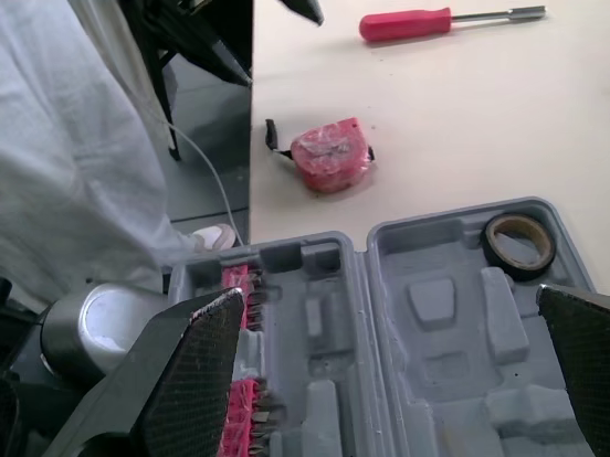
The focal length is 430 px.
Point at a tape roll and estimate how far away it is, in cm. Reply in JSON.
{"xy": [509, 223], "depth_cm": 27.5}
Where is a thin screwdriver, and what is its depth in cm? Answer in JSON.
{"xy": [418, 22], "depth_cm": 41.0}
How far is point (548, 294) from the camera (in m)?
0.095
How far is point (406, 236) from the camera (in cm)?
28.3
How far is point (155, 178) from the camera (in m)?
0.733
